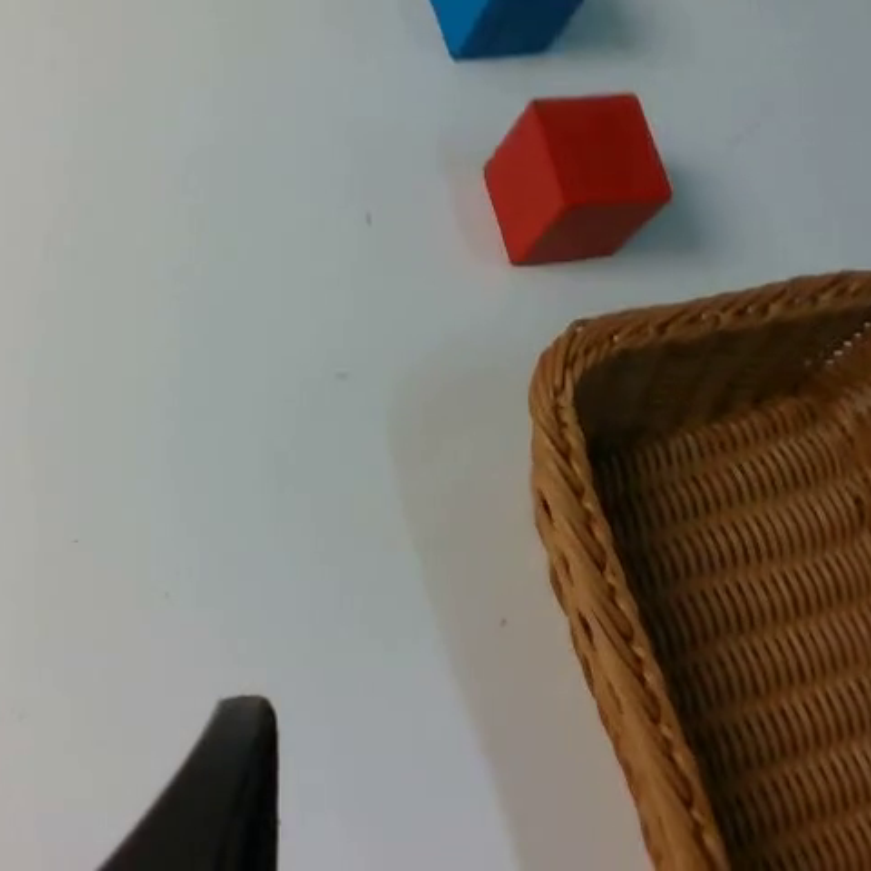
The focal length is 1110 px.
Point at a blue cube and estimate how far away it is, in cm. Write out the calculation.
Location: (479, 28)
Edges: (441, 29), (561, 29)
Apparent span = 561 − 441 = 120 px
Physical span ≈ 5.4 cm
Depth = focal length × physical span ÷ apparent span = 1110 × 5.4 ÷ 120 = 50.0 cm
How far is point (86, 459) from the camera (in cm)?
39.8
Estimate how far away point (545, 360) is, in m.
0.38
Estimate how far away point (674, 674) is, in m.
0.43
